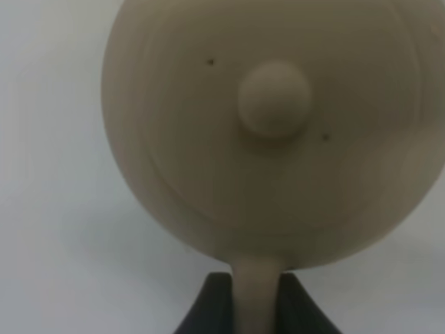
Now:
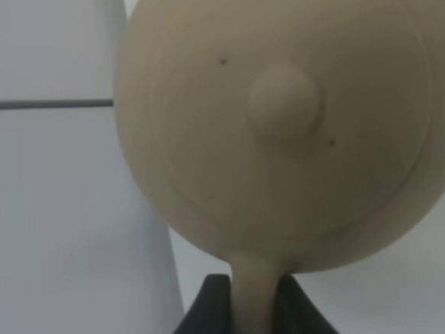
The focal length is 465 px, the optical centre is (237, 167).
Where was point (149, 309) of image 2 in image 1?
out of view
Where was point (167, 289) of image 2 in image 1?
out of view
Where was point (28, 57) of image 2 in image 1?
out of view
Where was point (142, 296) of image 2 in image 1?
out of view
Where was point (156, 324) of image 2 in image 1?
out of view
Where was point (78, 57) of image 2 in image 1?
out of view
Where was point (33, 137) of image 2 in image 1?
out of view
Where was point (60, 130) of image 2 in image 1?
out of view
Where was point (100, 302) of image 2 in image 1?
out of view
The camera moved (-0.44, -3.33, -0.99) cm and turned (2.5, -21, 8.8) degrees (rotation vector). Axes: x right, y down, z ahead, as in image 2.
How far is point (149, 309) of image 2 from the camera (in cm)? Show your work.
Match in image 1: out of view, so can't triangulate
Depth by eye ≈ 24.7 cm
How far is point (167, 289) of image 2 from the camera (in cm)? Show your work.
Match in image 1: out of view, so can't triangulate
Depth by eye ≈ 25.5 cm
